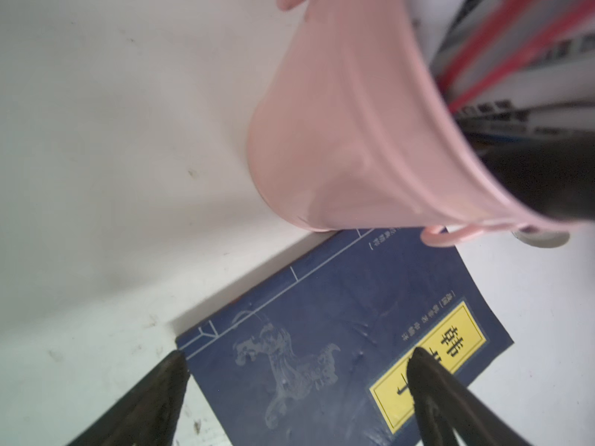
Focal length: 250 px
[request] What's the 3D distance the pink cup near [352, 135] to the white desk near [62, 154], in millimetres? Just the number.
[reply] 132
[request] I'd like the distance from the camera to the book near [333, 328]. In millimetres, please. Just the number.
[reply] 151
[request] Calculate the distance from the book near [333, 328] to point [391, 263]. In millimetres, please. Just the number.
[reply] 57
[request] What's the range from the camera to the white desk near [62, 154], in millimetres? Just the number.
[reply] 115
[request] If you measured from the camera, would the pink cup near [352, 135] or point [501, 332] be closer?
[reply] pink cup near [352, 135]
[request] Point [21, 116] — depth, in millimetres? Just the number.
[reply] 110
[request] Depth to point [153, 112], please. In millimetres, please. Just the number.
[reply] 129
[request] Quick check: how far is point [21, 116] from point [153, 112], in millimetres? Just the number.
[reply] 52
